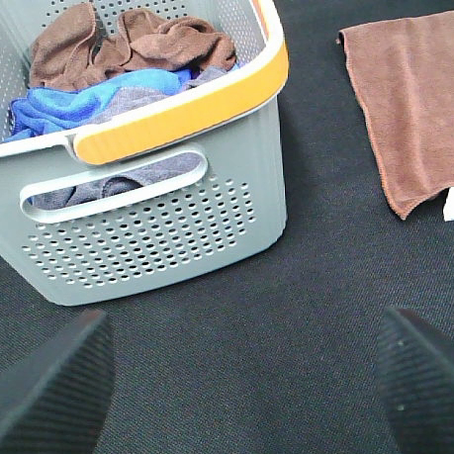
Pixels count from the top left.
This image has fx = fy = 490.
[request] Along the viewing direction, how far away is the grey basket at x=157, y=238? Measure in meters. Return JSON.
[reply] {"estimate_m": 0.372}
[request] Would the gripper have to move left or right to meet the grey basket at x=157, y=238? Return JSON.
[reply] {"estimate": "left"}
